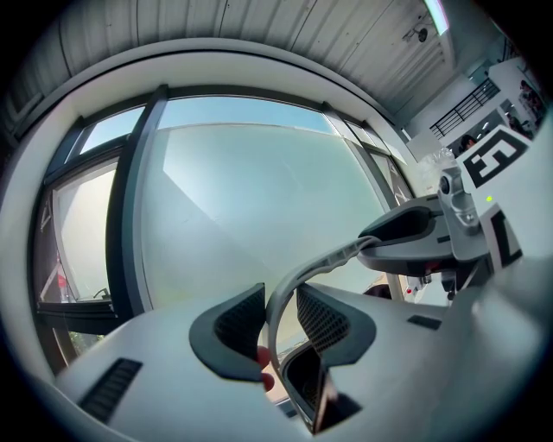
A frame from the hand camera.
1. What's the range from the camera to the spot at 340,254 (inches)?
Looks like 4.7 inches.
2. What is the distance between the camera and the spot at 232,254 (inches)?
It's roughly 18.9 inches from the lens.
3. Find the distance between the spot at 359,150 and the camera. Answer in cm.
Depth: 102.7 centimeters.
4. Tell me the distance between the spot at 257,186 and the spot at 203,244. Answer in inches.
Straight line: 14.1 inches.
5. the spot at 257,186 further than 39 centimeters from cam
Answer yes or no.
Yes
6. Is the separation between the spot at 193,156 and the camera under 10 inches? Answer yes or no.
No
